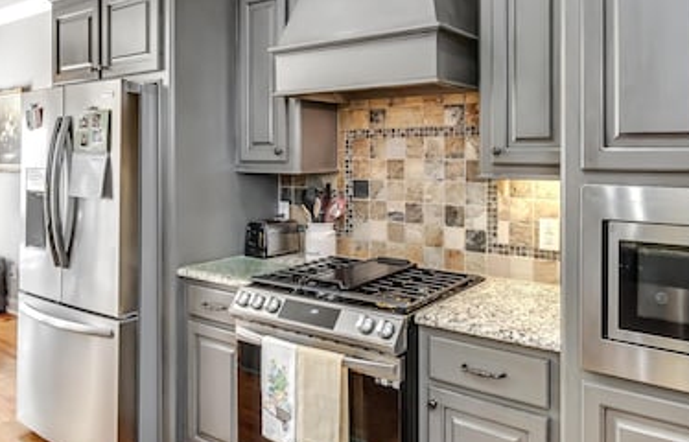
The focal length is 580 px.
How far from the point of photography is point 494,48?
2.03 metres

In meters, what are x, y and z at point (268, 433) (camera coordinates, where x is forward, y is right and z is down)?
(2.33, -0.29, 0.80)

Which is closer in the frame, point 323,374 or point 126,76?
point 323,374

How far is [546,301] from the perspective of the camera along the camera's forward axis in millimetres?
2137

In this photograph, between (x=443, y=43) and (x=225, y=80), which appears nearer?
(x=443, y=43)

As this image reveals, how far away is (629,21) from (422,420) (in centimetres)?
141

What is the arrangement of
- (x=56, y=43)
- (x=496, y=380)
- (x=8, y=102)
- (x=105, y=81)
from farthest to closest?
(x=8, y=102) > (x=56, y=43) > (x=105, y=81) > (x=496, y=380)

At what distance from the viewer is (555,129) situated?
1.93 meters

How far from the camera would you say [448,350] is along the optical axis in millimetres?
1939

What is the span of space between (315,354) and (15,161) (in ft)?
14.2

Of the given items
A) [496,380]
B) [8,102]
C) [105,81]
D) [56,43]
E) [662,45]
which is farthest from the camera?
[8,102]

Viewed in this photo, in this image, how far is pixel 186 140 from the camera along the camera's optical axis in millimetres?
2757

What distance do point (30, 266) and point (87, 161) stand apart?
0.74m

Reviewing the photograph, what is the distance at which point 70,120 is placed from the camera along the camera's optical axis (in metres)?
2.80

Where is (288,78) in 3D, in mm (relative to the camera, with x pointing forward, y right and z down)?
(2487, -240, -621)

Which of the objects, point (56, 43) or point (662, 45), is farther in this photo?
point (56, 43)

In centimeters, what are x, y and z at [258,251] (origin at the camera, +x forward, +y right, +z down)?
(301, -43, 15)

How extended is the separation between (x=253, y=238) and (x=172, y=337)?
60 centimetres

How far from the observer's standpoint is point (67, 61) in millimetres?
3252

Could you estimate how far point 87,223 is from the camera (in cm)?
276

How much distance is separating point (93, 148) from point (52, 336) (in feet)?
3.15

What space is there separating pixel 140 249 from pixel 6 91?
11.6 feet

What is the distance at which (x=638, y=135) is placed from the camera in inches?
58.4
